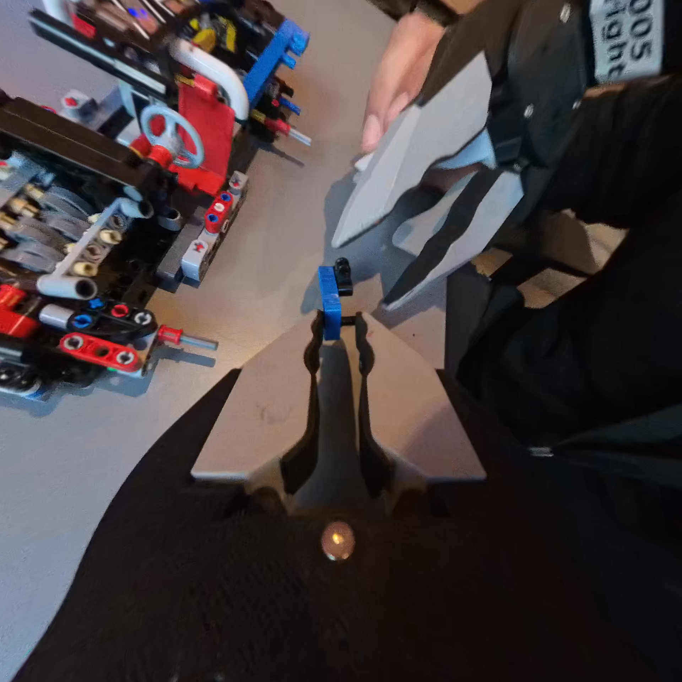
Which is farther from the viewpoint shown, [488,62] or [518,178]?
[518,178]

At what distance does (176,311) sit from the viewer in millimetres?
140

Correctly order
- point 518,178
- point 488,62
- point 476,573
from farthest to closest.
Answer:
point 518,178, point 488,62, point 476,573

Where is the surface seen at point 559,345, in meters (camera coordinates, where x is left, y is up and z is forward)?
(-0.195, -0.004, 0.256)

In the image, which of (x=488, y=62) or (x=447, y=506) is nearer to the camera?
(x=447, y=506)

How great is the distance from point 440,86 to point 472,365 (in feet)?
0.931

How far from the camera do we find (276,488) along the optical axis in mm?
69

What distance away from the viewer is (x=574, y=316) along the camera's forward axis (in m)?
0.243

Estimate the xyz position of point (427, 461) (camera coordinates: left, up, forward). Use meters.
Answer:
(-0.020, -0.028, 0.067)

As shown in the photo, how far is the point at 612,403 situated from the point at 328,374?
0.220 metres

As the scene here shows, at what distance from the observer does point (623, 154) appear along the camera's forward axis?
0.805 feet

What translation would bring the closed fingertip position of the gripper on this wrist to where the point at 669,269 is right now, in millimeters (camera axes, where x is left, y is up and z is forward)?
(-208, 30, 29)

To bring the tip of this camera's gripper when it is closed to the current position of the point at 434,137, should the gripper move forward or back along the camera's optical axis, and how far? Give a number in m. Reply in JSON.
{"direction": "back", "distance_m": 0.030}

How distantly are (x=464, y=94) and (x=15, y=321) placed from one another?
18.6 centimetres

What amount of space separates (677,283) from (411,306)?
16.0 centimetres

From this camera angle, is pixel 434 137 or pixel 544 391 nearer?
pixel 434 137

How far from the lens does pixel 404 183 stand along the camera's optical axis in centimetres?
12.2

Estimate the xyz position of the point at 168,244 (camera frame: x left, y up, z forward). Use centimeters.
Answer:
(8.3, 4.6, 13.8)

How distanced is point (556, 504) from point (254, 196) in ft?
0.976

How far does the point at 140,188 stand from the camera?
9.7cm

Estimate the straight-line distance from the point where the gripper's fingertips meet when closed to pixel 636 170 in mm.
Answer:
301

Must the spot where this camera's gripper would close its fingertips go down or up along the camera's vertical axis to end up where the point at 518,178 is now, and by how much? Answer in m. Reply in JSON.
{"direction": "up", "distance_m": 0.072}

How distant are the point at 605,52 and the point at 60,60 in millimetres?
285

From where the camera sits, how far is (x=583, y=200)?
11.20 inches

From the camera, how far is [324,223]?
196 millimetres

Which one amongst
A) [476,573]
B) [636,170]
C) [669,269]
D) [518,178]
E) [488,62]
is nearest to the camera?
[476,573]

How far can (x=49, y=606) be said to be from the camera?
9.4 cm
